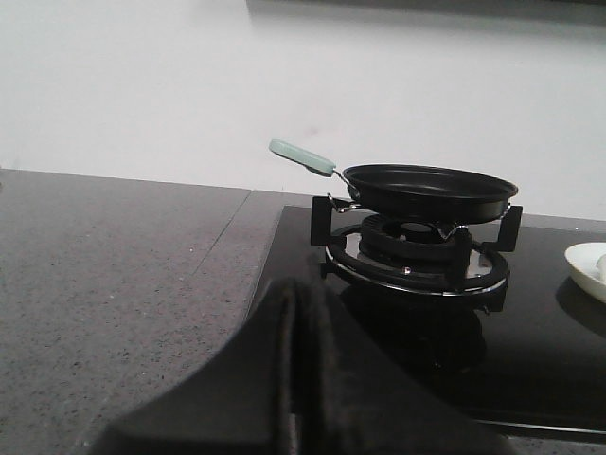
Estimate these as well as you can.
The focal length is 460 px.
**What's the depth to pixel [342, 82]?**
70.2 centimetres

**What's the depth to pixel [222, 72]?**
70.4 centimetres

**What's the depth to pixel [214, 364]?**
7.6 centimetres

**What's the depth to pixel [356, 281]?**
41.1 centimetres

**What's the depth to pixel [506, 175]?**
72.9 centimetres

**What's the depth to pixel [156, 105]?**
72.2 centimetres

